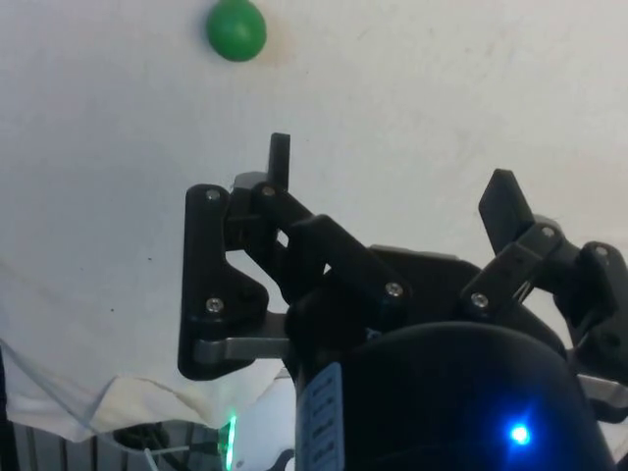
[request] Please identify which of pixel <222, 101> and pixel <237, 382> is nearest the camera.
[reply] pixel <222, 101>
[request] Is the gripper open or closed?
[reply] The gripper is open.
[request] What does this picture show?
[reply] A black robot gripper with a glowing blue light hangs over a white surface with a small round green object on it, and some cloth and cables show at the lower left.
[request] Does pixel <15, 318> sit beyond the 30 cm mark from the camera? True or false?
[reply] true
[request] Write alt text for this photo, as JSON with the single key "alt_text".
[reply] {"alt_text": "Wrist camera view of a black robot gripper above a white surface, with a round green object near the top edge."}
